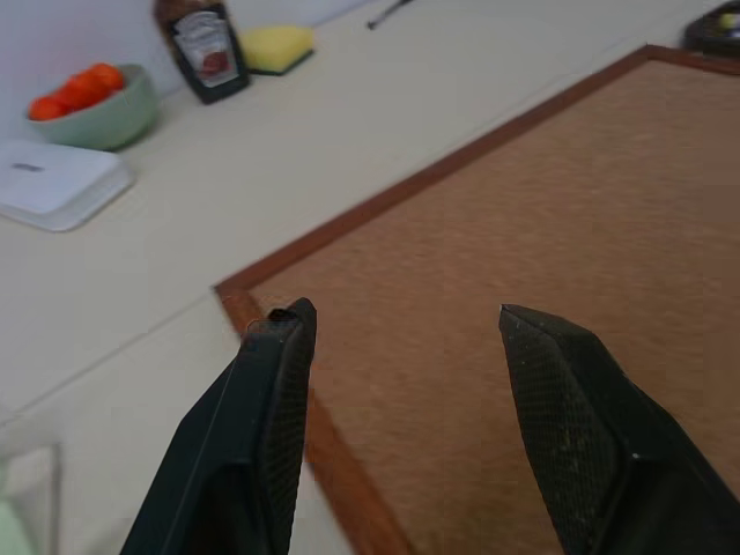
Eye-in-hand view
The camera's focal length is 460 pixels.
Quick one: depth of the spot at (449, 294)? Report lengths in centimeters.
23.8 centimeters
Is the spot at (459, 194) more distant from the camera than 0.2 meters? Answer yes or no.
yes
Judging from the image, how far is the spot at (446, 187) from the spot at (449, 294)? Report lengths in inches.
3.9 inches
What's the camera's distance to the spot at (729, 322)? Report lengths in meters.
0.193 meters
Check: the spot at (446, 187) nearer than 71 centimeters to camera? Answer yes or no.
yes
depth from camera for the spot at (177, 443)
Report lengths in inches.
2.5 inches
